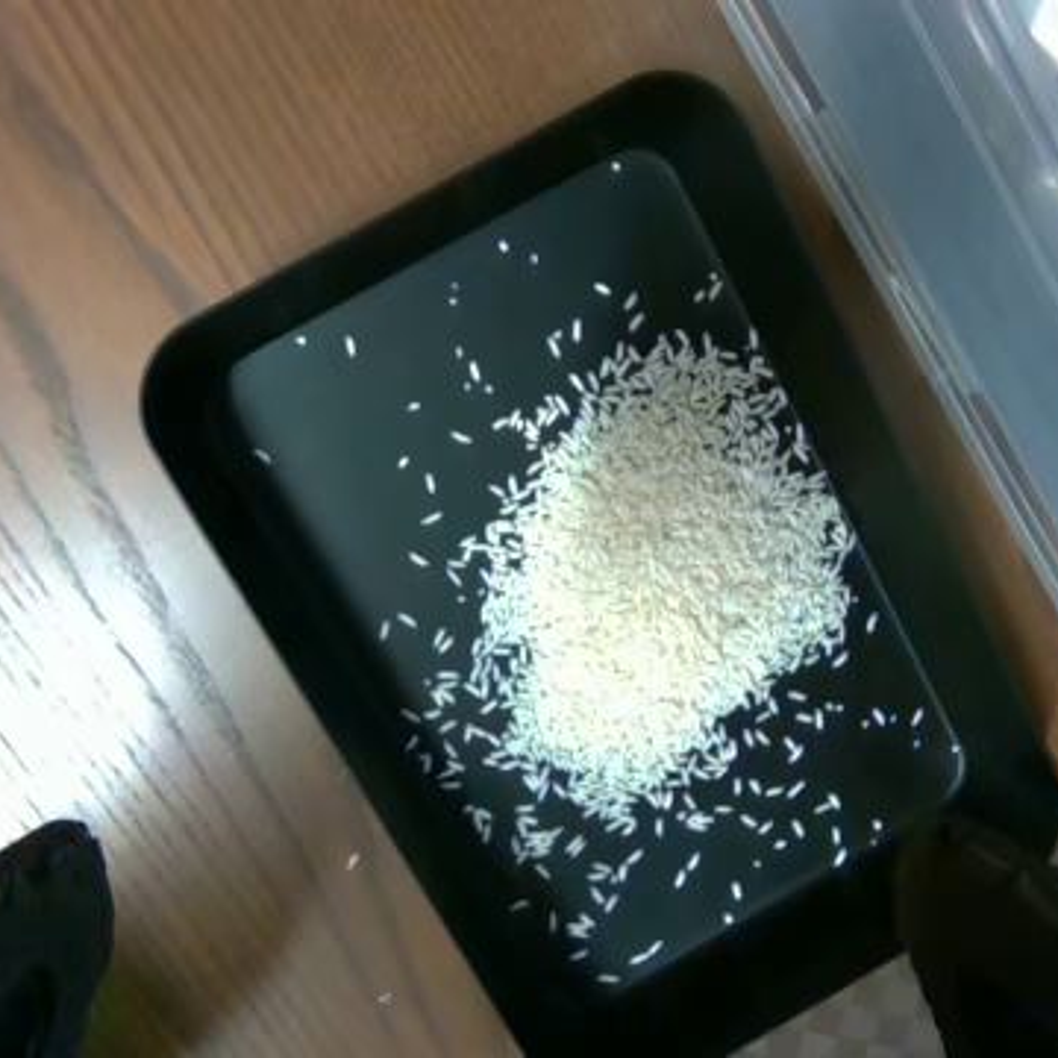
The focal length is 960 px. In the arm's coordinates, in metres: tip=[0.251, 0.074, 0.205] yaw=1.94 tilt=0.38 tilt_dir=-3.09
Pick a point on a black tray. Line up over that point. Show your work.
Black tray: at (630, 195)
Where the gripper would land: (413, 568)
Offset right in the image ≈ 0.067 m
Offset up in the image ≈ 0.119 m
Image right, in the arm's axes = (cos(yaw), sin(yaw)) = (cos(1.94), sin(1.94)) = (-0.361, 0.933)
Image up, in the arm's axes = (-sin(yaw), cos(yaw)) = (-0.933, -0.361)
Move = offset right × image right + offset up × image up = 0.067 × (-0.361, 0.933) + 0.119 × (-0.933, -0.361) = (-0.135, 0.020) m
Goal = tip + move = (0.251, 0.074) + (-0.135, 0.020) = (0.116, 0.094) m
Length of the move = √((-0.135)² + 0.020²) = 0.136 m
Lined up to begin with (within 0.02 m)? 0.136 ≥ 0.02, so no
